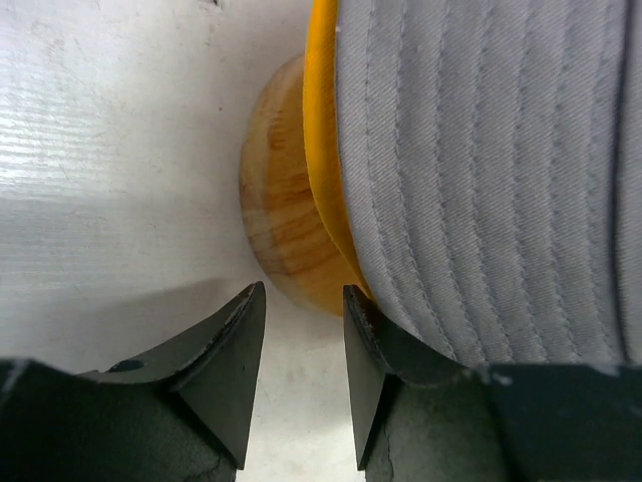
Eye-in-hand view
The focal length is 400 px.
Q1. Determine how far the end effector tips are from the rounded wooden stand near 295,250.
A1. 3.3 cm in a straight line.

